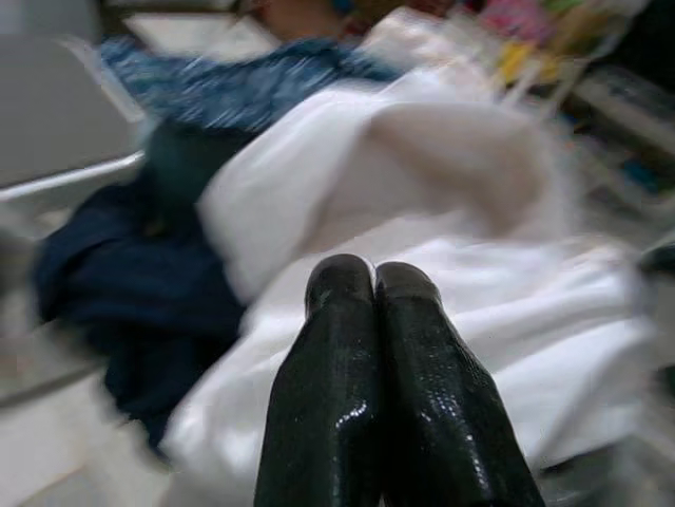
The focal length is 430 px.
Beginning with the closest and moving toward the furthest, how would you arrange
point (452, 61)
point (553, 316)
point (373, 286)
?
point (373, 286) → point (553, 316) → point (452, 61)

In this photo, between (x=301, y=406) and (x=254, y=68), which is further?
(x=254, y=68)

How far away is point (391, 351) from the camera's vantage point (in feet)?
0.215

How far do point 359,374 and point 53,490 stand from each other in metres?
0.879

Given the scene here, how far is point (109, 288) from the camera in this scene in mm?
215

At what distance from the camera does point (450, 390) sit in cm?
5.8

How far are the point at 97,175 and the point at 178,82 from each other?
387mm

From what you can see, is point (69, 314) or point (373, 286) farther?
point (69, 314)

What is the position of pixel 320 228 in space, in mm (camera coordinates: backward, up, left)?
(-197, 12, 10)

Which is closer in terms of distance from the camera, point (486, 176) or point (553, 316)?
point (553, 316)

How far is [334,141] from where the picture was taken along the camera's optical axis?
18.0 cm

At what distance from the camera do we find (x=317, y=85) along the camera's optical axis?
0.254 m

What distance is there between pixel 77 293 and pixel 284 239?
0.118m

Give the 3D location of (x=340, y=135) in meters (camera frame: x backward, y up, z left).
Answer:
(-0.179, 0.050, 0.001)

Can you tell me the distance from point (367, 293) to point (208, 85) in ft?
0.774

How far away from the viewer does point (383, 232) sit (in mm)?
192

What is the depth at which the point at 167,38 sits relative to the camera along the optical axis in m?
0.857

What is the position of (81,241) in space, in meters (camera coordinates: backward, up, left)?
(-0.232, 0.008, 0.140)

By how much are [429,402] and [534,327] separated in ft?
0.339

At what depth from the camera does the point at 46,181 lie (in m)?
0.549

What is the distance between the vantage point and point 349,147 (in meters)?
0.181

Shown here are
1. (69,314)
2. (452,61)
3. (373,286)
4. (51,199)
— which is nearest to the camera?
(373,286)

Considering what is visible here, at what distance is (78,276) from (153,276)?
0.038m
